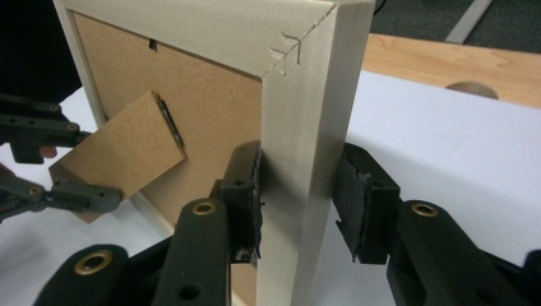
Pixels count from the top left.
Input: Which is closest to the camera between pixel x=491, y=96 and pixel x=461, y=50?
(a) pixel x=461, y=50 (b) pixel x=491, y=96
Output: b
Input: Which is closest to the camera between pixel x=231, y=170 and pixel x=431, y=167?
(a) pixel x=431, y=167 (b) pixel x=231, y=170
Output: b
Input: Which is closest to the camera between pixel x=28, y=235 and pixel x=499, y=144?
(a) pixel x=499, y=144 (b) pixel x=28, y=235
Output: a
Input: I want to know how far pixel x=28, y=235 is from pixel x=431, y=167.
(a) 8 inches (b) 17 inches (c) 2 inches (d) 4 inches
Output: b
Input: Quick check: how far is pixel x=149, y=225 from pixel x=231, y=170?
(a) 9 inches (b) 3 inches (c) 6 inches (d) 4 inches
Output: a
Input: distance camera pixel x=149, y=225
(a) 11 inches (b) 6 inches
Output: a
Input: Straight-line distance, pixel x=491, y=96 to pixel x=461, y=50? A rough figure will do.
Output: 3 inches
